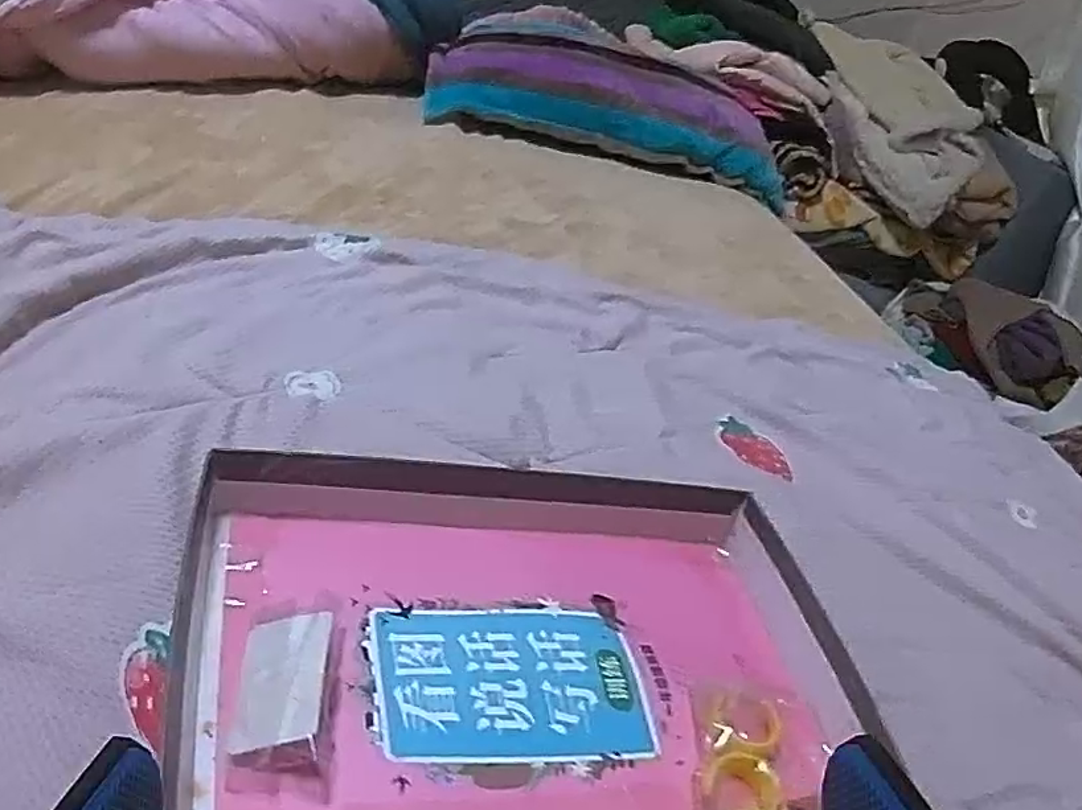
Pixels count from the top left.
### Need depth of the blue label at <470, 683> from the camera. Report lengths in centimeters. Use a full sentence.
In this image, the depth of the blue label at <470, 683> is roughly 35.2 cm.

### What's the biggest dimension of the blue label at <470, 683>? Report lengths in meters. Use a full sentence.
Tip to tip, the blue label at <470, 683> measures about 0.124 m.

